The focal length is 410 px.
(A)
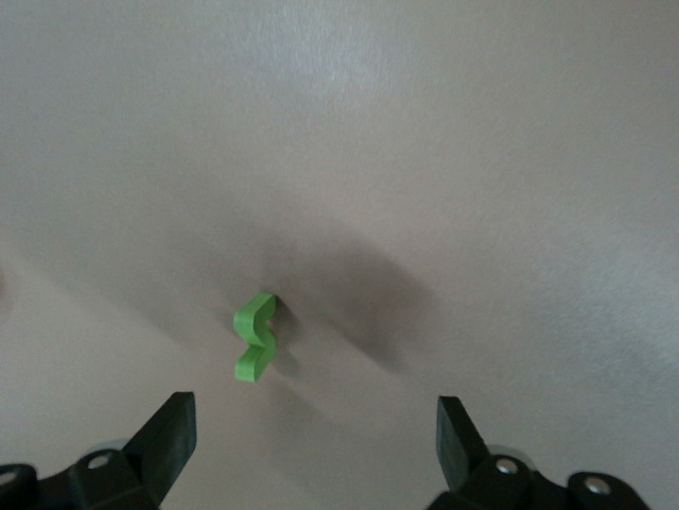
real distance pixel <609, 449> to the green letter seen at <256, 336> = 6.3 in
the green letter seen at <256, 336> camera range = 6.6 in
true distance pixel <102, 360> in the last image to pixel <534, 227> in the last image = 8.5 in
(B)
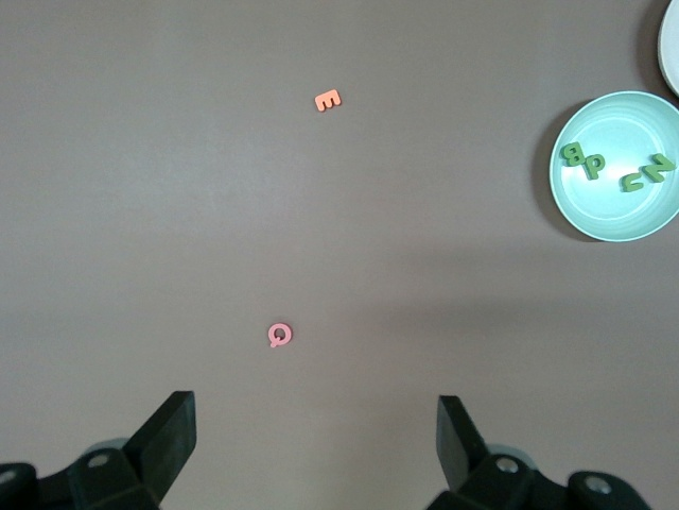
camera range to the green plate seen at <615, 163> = 22.2 in
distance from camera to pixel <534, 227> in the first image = 6.5 in
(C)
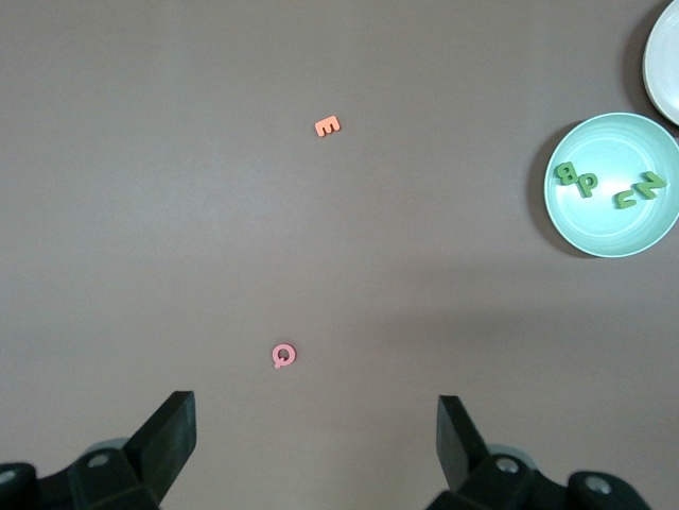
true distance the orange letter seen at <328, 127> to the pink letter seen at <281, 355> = 13.1 in
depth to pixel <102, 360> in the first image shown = 8.3 in
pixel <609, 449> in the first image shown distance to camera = 7.0 in
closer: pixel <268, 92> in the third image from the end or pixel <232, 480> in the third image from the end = Pixel <268, 92> in the third image from the end
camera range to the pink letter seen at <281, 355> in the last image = 23.7 in
